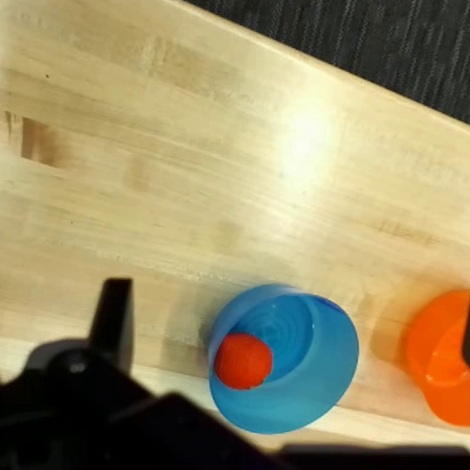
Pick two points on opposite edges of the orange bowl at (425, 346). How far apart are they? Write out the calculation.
Physical span: about 11.2 cm
Edge pixels: (429, 301), (463, 426)
Span in pixels = sqrt((463 - 429)^2 + (426 - 301)^2) = 130 px
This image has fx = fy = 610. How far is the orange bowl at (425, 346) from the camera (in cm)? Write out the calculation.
Distance from the camera = focal length * physical span / span in pixels = 610 * 11.2 / 130 = 52.6 cm
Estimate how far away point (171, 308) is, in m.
0.467
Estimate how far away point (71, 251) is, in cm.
43.3
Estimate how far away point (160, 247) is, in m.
0.449
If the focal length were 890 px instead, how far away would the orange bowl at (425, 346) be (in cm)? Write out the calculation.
Distance from the camera = focal length * physical span / span in pixels = 890 * 11.2 / 130 = 76.7 cm
